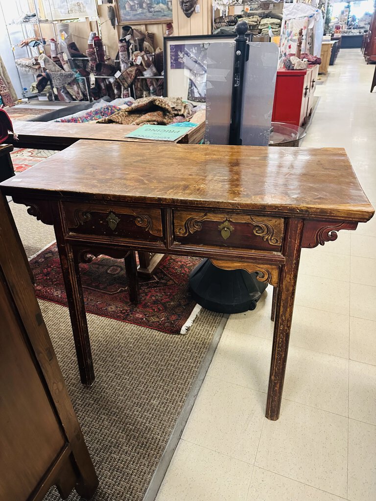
**Question:** I'd like the real length of the table leg located at (283, 315), please.
**Answer:** ~2.6 ft.

**Question:** Roughly how far is the table drawer located at (228, 230) from the black metal post located at (238, 82) in the actual scene?
**Answer:** ~3.1 ft.

**Question:** Give your best guess for how wide the table leg located at (283, 315) is.
**Answer:** ~0.2 ft.

**Question:** From where the camera stands, is the table drawer located at (228, 230) or the wooden display table located at (84, 131) closer?
**Answer:** The table drawer.

**Question:** From the image, estimate how long the table drawer located at (228, 230) really is.
**Answer:** ~1.4 ft.

**Question:** Pick the nearer of the black metal post located at (238, 82) and the table leg located at (283, 315).
**Answer:** The table leg.

